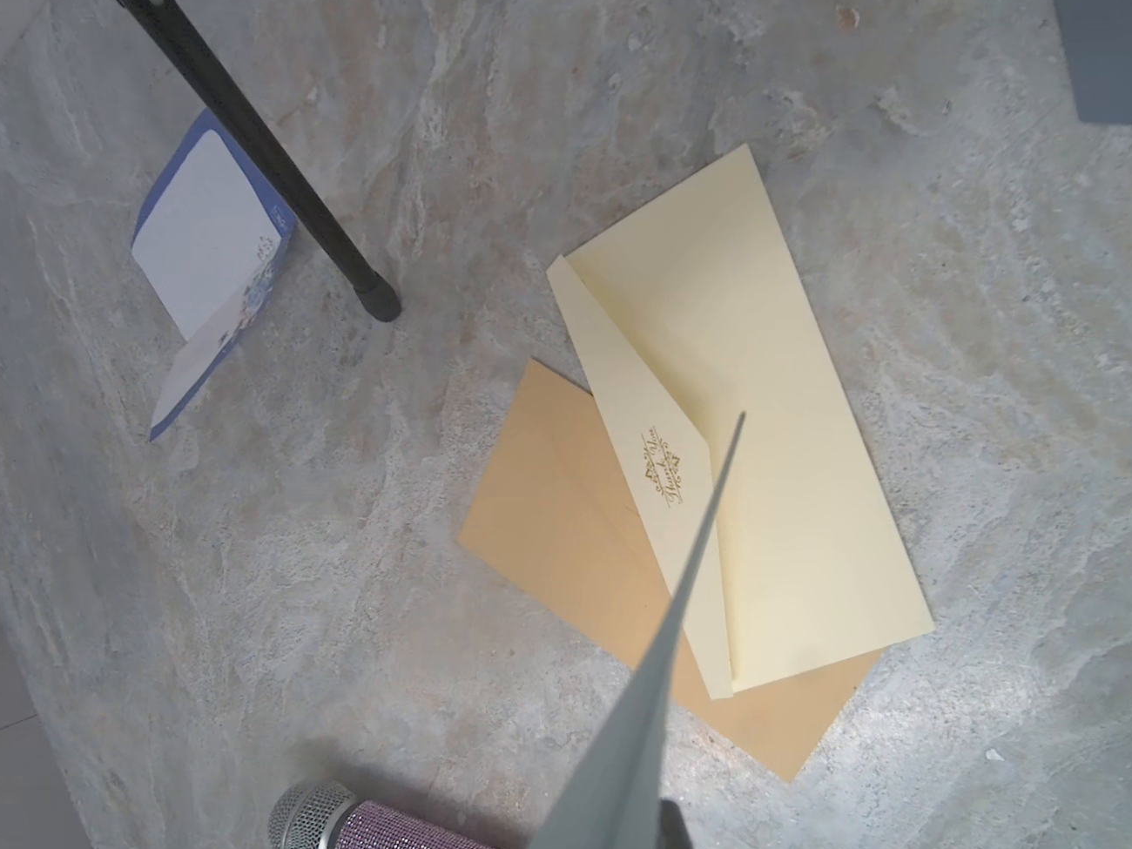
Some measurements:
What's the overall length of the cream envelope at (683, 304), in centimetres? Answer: I'd guess 22.4 centimetres.
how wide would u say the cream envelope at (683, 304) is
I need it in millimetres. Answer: That'd be about 112 millimetres.
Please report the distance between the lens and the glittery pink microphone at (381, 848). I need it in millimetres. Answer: Close to 352 millimetres.
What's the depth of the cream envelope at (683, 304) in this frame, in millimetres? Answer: Somewhere near 281 millimetres.
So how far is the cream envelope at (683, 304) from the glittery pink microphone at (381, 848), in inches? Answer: Estimated: 13.4 inches.
